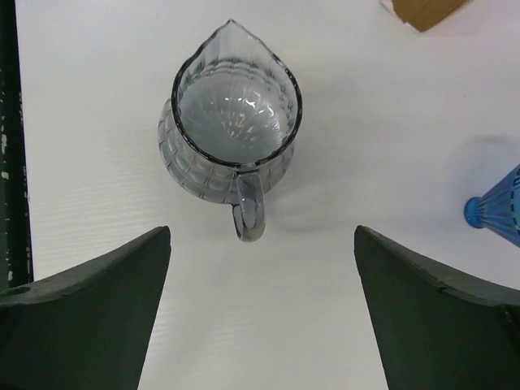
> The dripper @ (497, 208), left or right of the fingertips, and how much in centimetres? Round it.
Estimate: 19 centimeters to the right.
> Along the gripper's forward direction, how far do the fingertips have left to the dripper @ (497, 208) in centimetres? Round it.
Still 8 centimeters.
